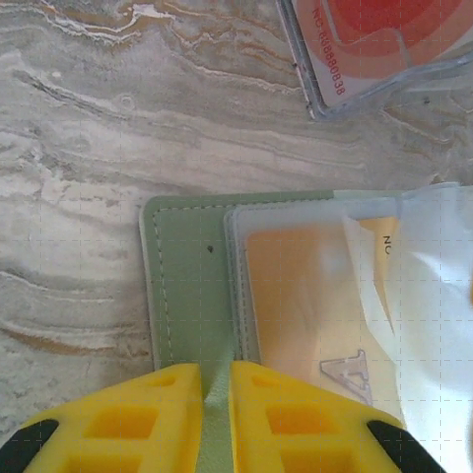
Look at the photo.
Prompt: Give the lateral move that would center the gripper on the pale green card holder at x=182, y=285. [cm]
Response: 0.7 cm to the left.

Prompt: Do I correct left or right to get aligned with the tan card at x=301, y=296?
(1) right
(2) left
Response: 1

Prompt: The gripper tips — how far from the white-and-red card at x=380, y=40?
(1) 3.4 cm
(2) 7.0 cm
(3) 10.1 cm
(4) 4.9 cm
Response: 3

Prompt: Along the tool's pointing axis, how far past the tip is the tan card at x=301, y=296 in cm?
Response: 1.9 cm.

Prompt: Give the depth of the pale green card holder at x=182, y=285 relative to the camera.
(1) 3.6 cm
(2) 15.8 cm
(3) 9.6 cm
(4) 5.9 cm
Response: 3

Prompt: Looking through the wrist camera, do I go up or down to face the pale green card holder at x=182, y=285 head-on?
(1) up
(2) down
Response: 1

